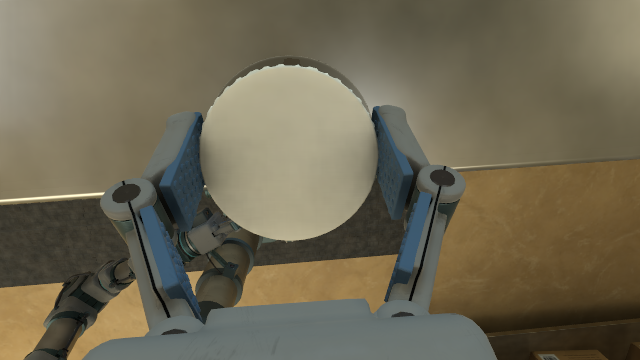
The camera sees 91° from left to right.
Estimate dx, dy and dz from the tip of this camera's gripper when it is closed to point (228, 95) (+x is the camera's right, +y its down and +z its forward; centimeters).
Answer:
(-2.2, -1.7, -1.5)

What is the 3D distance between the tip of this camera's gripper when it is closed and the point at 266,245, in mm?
1803

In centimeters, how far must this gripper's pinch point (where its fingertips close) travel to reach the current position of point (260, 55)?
13.7

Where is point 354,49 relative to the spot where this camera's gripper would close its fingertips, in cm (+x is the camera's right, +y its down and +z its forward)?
(3.9, -8.6, 11.0)

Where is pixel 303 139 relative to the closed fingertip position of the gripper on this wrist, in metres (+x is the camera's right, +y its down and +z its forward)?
(0.006, -0.001, -0.009)

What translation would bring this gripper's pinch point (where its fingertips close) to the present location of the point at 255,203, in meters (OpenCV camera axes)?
(-0.014, 0.025, -0.003)

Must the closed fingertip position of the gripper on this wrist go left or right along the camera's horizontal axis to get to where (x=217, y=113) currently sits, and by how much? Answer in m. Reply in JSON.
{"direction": "left", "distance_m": 0.027}

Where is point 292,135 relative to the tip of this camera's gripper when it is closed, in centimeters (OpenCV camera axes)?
(0.2, -0.2, -1.0)

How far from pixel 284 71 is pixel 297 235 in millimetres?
68

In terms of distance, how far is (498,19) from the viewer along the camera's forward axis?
245 mm

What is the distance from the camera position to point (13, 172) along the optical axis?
253 millimetres

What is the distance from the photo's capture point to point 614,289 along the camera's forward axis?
2138mm

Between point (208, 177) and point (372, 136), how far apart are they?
0.225ft

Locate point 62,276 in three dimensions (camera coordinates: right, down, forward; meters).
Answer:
(-1.496, 0.561, 1.834)

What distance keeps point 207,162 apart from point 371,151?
0.218 feet

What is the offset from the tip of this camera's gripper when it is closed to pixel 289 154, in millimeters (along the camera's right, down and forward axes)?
(0, 5, -7)

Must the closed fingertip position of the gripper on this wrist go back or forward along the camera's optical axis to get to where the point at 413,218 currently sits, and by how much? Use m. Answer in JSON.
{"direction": "back", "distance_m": 0.045}

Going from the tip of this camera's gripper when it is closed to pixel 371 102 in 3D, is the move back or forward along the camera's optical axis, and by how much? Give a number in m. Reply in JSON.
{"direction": "forward", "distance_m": 0.122}

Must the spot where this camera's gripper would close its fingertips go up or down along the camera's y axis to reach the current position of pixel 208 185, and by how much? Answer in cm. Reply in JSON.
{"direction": "down", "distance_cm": 1.8}

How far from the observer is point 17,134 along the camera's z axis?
245 millimetres
